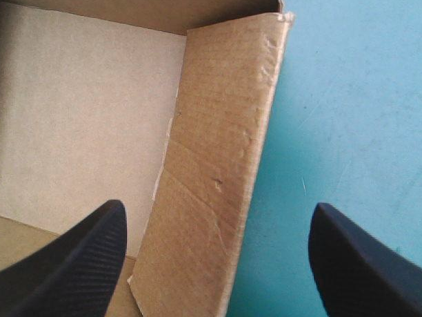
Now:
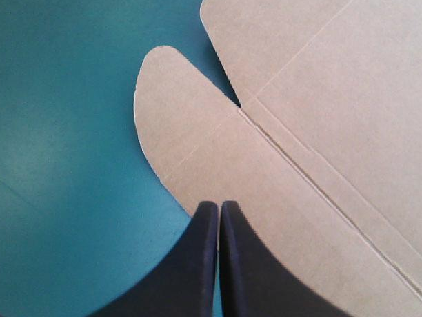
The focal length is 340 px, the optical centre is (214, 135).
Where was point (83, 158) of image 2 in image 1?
out of view
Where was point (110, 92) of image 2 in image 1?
out of view
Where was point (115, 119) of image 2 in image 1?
out of view
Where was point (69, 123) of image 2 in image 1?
out of view
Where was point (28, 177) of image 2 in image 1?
out of view
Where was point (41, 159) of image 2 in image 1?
out of view
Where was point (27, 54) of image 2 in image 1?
out of view
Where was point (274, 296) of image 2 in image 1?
on the gripper
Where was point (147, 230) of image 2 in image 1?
out of view
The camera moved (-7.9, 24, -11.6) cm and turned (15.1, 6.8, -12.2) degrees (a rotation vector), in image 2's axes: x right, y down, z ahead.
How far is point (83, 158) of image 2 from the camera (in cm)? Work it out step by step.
Match in image 1: out of view, so can't triangulate
Depth by eye ≈ 31.5 cm
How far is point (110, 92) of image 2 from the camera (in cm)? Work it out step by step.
Match in image 1: out of view, so can't triangulate
Depth by eye ≈ 33.0 cm
